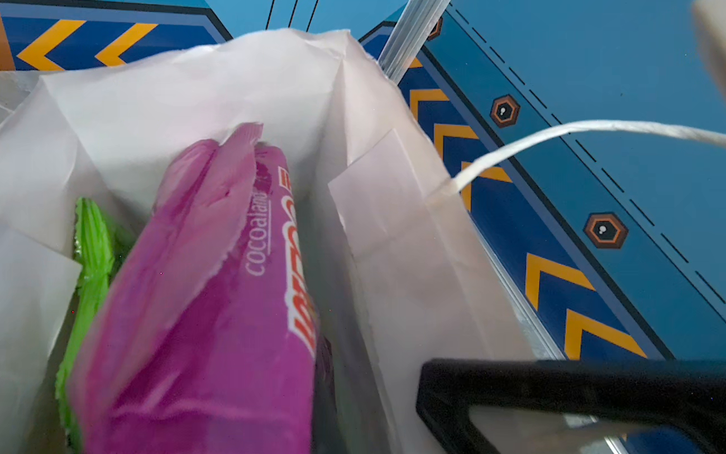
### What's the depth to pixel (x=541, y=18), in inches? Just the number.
20.6

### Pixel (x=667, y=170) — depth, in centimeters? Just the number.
46.9

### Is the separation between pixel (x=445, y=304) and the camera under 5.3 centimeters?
no

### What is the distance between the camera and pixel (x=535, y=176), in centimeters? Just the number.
58.0

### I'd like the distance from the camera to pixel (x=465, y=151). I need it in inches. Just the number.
25.9

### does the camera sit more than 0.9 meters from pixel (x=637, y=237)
no

